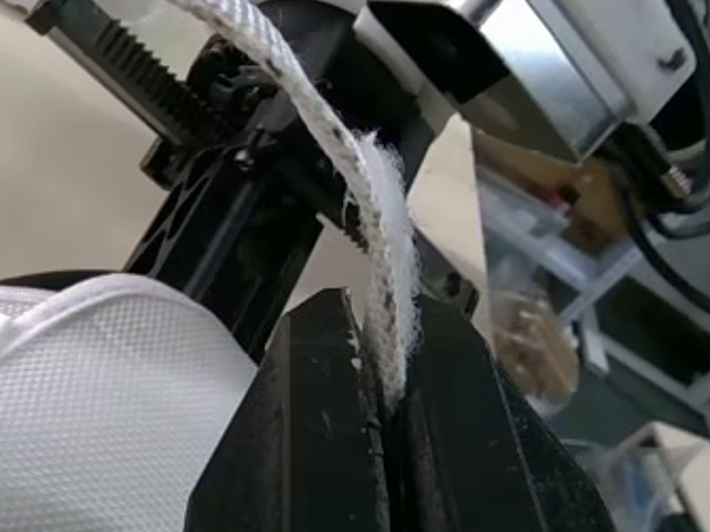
pixel (480, 391) depth (from camera)	7 centimeters
pixel (660, 5) or pixel (407, 410) nearer camera	pixel (407, 410)
pixel (511, 75) z-depth	14 centimeters
closer to viewer pixel (433, 79) vs pixel (3, 429)	pixel (3, 429)
pixel (467, 223) ↔ pixel (480, 391) distance	33 centimeters
